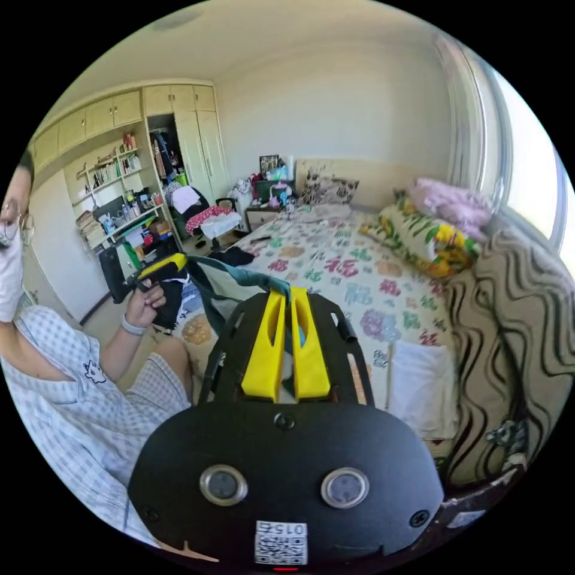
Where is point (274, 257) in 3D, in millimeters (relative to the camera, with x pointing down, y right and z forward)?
(-268, -124, 1250)

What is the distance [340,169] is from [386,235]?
3.917 feet

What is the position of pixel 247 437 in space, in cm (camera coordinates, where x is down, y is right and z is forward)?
(4.4, -1.3, 3.9)

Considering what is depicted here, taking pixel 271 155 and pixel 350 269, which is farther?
pixel 271 155

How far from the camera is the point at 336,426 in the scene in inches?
1.67

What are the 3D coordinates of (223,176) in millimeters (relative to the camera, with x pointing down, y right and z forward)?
(-2174, -1247, 2573)

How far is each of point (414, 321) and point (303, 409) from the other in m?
0.939

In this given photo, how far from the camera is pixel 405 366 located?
0.560 meters

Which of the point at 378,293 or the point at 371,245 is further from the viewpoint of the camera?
the point at 371,245

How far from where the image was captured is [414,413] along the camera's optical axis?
1.388ft

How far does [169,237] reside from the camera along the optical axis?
7.320ft

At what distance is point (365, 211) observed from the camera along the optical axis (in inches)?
72.68

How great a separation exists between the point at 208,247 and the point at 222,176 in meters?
1.426

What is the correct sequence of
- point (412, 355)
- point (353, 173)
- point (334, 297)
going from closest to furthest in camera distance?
point (412, 355), point (334, 297), point (353, 173)

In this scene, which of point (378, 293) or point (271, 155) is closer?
point (378, 293)

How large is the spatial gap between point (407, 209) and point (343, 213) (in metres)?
0.730

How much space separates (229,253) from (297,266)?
0.487m

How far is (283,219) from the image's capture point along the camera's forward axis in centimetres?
181.3

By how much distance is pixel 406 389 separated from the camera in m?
0.495

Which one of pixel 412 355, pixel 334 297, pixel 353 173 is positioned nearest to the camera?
pixel 412 355

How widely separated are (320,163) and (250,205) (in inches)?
46.61

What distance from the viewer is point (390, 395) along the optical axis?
506mm

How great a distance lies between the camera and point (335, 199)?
1821 mm
